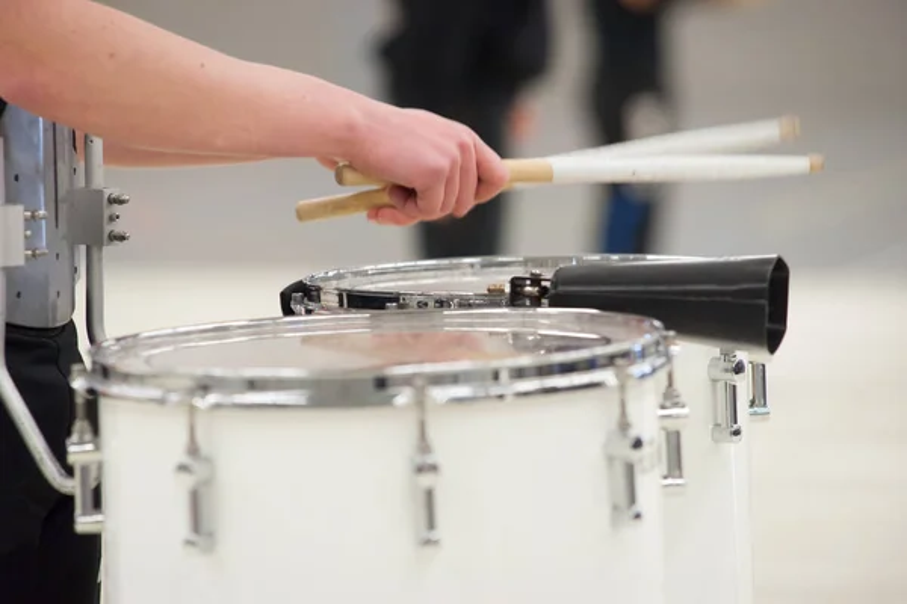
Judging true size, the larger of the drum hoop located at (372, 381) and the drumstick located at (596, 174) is the drumstick.
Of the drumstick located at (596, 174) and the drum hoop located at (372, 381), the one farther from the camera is the drumstick.
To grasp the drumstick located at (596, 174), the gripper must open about 0.015 m.
